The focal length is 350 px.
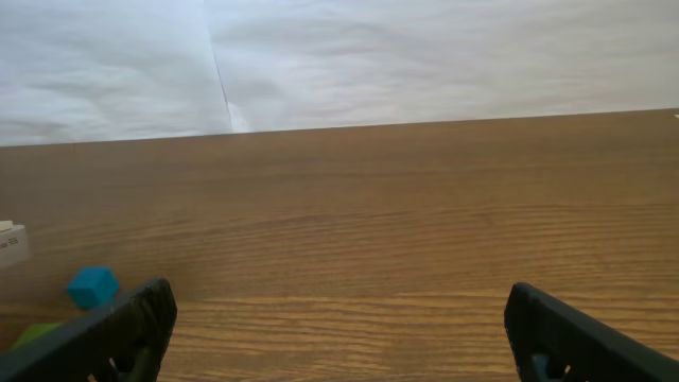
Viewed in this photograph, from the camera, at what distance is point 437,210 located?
0.405 m

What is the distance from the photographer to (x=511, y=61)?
552 millimetres

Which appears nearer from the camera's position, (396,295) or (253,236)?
(396,295)

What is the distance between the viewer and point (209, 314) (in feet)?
0.998

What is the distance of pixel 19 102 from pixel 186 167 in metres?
0.376

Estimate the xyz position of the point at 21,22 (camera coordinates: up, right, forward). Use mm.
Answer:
(276, -510, 553)

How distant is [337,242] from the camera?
37.2 centimetres

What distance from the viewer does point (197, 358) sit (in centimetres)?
27.0

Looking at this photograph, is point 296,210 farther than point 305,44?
No

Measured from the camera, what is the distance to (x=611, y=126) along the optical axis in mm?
549

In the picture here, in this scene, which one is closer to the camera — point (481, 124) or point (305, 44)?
point (305, 44)

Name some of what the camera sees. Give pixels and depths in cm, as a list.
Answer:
- blue cube (93,287): 30.9 cm

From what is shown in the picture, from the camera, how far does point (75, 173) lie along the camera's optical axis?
55.3cm

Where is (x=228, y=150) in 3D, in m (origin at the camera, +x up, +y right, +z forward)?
(0.076, -0.187, 0.582)

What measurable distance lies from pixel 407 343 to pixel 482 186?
0.249 m

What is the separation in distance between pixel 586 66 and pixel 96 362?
27.52 inches

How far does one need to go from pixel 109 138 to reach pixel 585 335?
2.573 ft

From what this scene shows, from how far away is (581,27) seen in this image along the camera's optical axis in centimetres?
51.9
